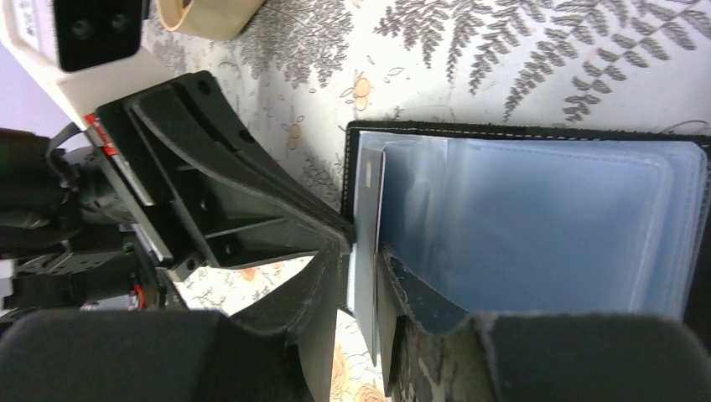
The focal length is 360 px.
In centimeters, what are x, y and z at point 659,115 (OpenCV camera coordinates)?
(8.7, -2.6, 10.4)

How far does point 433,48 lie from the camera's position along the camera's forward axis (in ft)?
0.51

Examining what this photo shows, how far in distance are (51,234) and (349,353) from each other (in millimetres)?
199

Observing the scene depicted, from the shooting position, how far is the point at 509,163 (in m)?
0.13

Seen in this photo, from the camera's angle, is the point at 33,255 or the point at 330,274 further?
the point at 33,255

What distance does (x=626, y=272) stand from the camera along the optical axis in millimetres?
109

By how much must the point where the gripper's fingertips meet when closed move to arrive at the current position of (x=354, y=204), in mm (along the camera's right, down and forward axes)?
(-2, -19, 42)

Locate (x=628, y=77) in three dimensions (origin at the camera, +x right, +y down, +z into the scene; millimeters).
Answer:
(82, -39, 109)

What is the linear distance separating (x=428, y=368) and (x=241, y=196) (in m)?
0.15

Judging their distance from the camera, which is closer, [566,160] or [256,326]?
[256,326]

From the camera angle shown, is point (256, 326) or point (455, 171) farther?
point (455, 171)

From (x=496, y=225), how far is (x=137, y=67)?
189 millimetres

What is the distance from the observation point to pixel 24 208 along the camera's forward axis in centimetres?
19.4

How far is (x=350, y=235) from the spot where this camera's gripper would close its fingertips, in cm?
3.3

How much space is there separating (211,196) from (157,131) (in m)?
0.04

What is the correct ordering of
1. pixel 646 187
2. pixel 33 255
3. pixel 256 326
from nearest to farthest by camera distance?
1. pixel 256 326
2. pixel 646 187
3. pixel 33 255

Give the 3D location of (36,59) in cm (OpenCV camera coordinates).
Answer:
(-14.0, -6.3, 15.6)

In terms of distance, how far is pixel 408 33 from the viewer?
163mm

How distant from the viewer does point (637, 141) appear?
106mm

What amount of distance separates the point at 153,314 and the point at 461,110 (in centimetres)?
13.8

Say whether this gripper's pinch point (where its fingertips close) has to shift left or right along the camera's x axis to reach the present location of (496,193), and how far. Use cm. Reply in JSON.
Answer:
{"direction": "right", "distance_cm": 5.2}

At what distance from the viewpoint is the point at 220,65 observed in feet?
0.96

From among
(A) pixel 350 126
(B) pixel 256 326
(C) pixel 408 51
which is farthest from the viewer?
(A) pixel 350 126

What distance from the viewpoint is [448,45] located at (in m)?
0.15

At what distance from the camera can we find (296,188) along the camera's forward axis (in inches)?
7.31

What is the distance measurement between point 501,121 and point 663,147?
0.164ft

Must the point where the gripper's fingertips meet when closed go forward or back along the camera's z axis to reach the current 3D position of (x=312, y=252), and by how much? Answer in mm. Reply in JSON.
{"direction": "forward", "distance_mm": 40}
